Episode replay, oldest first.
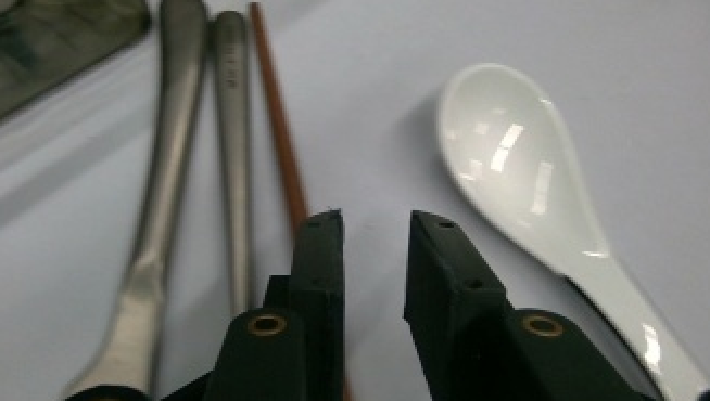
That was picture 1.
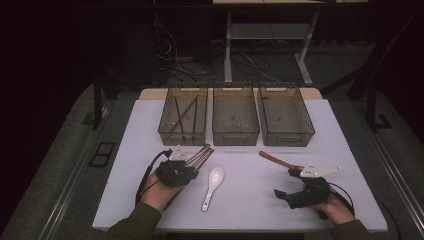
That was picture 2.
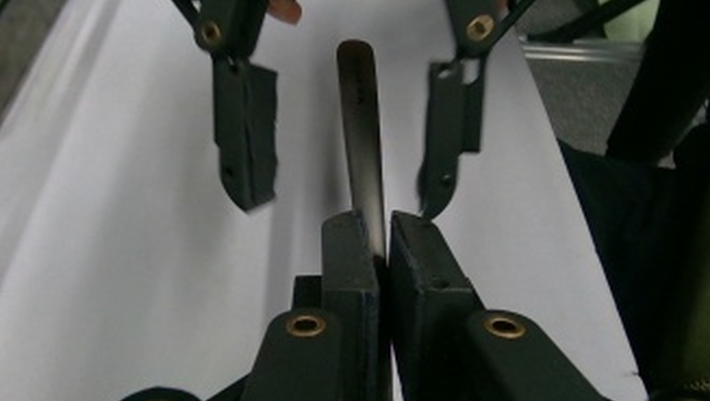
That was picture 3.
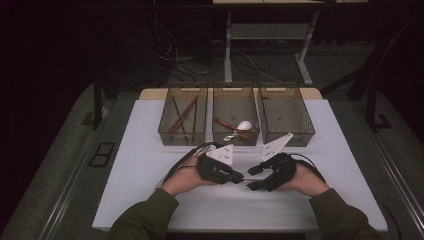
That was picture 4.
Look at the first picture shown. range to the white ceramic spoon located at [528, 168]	15 cm
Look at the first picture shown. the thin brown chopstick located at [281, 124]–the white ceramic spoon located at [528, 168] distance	8 cm
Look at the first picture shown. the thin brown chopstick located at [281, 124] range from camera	16 cm
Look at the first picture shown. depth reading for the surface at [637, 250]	15 cm
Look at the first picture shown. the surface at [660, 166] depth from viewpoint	17 cm
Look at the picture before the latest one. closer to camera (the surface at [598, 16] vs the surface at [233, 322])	The surface at [233, 322]
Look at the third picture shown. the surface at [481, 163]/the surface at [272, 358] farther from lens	The surface at [481, 163]
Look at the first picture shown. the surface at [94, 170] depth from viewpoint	14 cm
